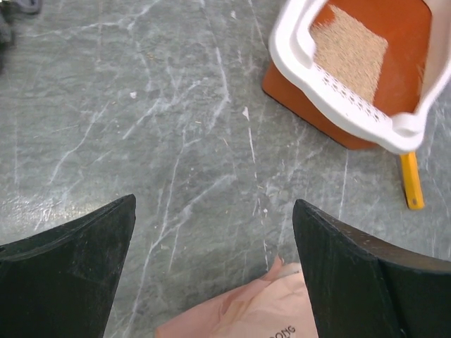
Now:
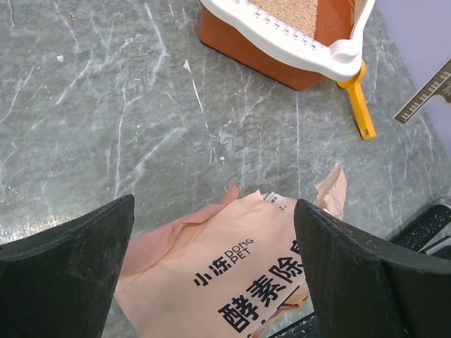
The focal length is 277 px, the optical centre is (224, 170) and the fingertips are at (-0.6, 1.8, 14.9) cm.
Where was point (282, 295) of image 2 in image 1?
out of view
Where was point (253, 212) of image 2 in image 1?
[295, 295]
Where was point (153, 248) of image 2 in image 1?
[204, 324]
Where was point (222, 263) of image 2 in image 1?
out of view
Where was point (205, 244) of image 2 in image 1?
[249, 324]
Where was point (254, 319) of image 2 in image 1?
out of view
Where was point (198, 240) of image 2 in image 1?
[243, 318]
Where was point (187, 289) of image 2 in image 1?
out of view
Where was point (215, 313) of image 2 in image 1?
out of view
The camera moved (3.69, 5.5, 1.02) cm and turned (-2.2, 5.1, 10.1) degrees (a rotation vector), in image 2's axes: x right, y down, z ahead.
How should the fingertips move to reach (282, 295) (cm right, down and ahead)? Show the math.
In image 1: out of view, so can't triangulate
Estimated depth ≈ 19.8 cm
Right of the camera = (x - centre x) × depth / focal length = (282 - 224) × 19.8 / 277 = 4.1 cm
Down from the camera = (y - centre y) × depth / focal length = (295 - 170) × 19.8 / 277 = 8.9 cm
Offset = (right, down, depth) - fingertips = (4.1, 8.9, 19.8) - (-0.6, 1.8, 14.9) = (4.7, 7.1, 4.9) cm
Between the fingers? no
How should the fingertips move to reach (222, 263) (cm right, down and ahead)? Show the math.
In image 1: out of view, so can't triangulate
Estimated depth ≈ 22.3 cm
Right of the camera = (x - centre x) × depth / focal length = (222 - 224) × 22.3 / 277 = -0.2 cm
Down from the camera = (y - centre y) × depth / focal length = (263 - 170) × 22.3 / 277 = 7.5 cm
Offset = (right, down, depth) - fingertips = (-0.2, 7.5, 22.3) - (-0.6, 1.8, 14.9) = (0.4, 5.7, 7.4) cm
Between the fingers? no
